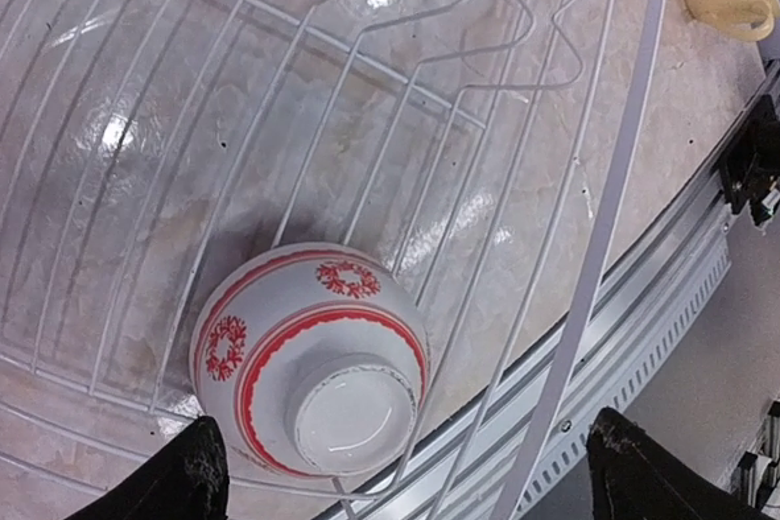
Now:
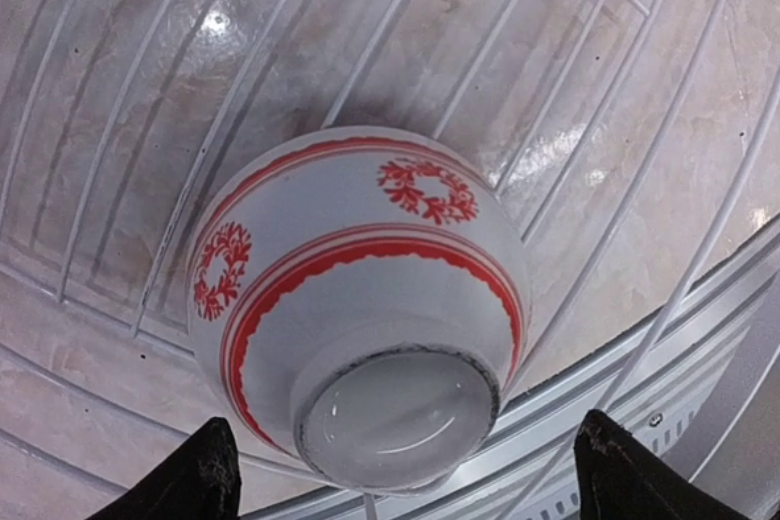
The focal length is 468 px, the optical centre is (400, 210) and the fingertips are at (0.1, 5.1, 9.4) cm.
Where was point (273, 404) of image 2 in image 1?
[274, 427]
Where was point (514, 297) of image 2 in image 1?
[413, 337]
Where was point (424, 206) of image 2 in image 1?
[347, 289]
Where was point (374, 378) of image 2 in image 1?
[335, 394]
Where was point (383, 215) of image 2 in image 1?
[324, 297]
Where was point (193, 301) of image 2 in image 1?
[206, 372]
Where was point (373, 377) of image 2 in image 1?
[334, 393]
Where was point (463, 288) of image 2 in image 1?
[379, 333]
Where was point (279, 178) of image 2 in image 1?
[254, 284]
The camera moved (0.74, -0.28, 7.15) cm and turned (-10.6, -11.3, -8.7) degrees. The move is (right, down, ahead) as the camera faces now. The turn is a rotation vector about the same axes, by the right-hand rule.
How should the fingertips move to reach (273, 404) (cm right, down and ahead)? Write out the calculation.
In image 1: (274, 427)
Lens distortion: too large to triangulate
Depth by eye ≈ 10.3 cm
Right of the camera ≈ -3.0 cm
Down from the camera ≈ 4.7 cm
From the fingertips = (right, down, depth) − fingertips = (-3.0, 4.7, 10.3) − (0.1, 5.1, 9.4) = (-3.1, -0.4, 0.9) cm
Between the fingers? maybe
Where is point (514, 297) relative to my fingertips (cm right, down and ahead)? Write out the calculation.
In image 1: (413, 337)
Lens distortion: small
Without the rotation = (413, 337) rotated by (10.6, 11.3, 8.7) degrees = (492, 257)
Shift in y = 257 − 297 = -40 px
Pixels from centre = 257 − 210 = 47 px
Depth = (focal length × move down − pixels from centre × move ahead) / shift = (468 × (-0.28) − 47 × 7.15) / (-40) = (-131.04 − 336.05) / (-40) = -467.09 / (-40) = 11.7 cm
Right of the camera = (x − centre x) × depth / focal length = (514 − 400) × 11.7 / 468 = 2.9 cm
Down from the camera = (y − centre y) × depth / focal length = (297 − 210) × 11.7 / 468 = 2.2 cm
From the fingertips = (right, down, depth) − fingertips = (2.9, 2.2, 11.7) − (0.1, 5.1, 9.4) = (2.8, -2.9, 2.3) cm
Between the fingers? no
